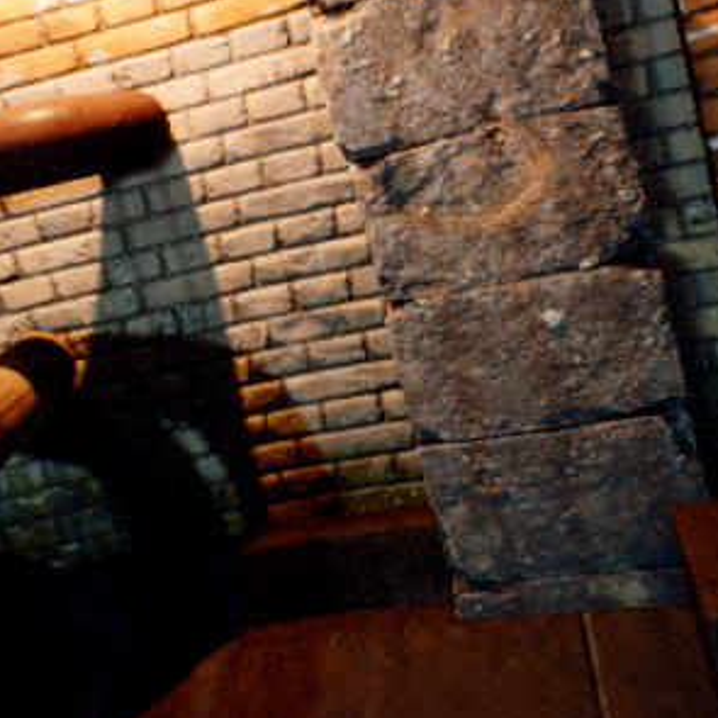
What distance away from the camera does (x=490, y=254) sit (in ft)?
6.36

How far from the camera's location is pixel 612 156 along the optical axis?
181 centimetres

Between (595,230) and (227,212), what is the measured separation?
100 centimetres

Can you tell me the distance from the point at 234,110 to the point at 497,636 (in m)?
1.56

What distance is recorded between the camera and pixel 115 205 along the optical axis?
220cm

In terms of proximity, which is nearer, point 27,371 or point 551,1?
point 551,1

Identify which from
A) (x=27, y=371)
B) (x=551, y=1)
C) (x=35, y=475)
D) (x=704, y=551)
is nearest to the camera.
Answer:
(x=551, y=1)

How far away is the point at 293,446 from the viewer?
7.85 feet

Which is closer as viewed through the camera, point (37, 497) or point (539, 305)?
point (539, 305)

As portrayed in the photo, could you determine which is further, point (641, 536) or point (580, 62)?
point (641, 536)

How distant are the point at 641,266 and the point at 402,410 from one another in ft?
2.55

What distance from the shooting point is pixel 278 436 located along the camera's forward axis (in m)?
2.39

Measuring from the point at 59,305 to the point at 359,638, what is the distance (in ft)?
4.14

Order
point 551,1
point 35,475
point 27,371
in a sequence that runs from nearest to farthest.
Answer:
point 551,1 < point 27,371 < point 35,475

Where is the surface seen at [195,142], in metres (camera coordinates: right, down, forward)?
(-0.47, -0.63, 2.14)

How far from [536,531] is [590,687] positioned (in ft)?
1.15

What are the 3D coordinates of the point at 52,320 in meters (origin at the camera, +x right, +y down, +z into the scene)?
(-0.93, -0.13, 2.31)

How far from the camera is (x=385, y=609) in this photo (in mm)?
2383

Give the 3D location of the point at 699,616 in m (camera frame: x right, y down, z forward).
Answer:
(0.73, 0.53, 1.90)

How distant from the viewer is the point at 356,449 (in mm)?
2371

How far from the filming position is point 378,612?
2381 mm

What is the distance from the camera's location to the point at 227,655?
235cm

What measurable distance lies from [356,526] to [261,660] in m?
0.43
